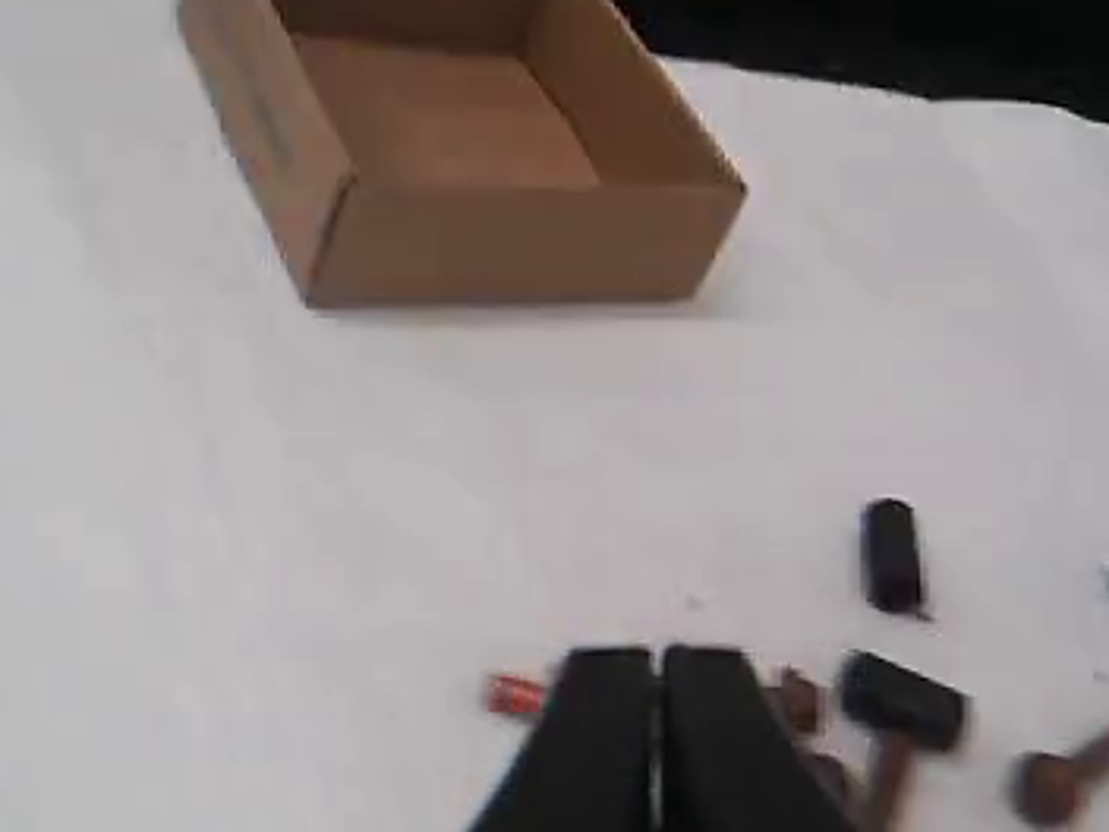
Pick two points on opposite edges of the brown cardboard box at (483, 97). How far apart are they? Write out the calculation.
Actual size ≈ 15.7 cm
Endpoints: (212, 97), (678, 97)
Size in pixels = 678 − 212 = 466 px
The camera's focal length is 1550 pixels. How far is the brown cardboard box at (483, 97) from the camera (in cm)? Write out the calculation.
Depth = focal length × actual size ÷ size in pixels = 1550 × 15.7 ÷ 466 = 52.2 cm
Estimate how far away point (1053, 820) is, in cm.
41.2
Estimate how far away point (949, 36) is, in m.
0.840
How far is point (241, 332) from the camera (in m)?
0.437
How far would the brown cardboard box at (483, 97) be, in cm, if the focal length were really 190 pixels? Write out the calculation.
Depth = focal length × actual size ÷ size in pixels = 190 × 15.7 ÷ 466 = 6.4 cm
